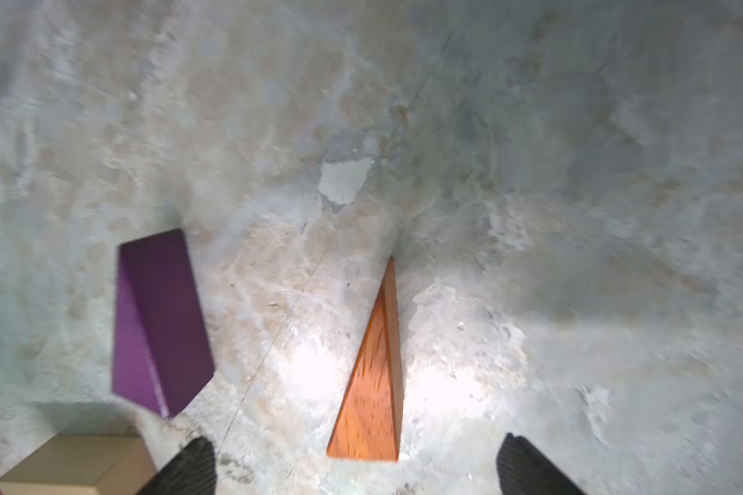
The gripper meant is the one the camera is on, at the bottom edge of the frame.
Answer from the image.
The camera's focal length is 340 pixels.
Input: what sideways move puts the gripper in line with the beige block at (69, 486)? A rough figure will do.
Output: Roughly 12 centimetres left.
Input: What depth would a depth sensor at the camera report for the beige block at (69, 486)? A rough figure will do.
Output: The camera is 15 centimetres from the beige block at (69, 486).
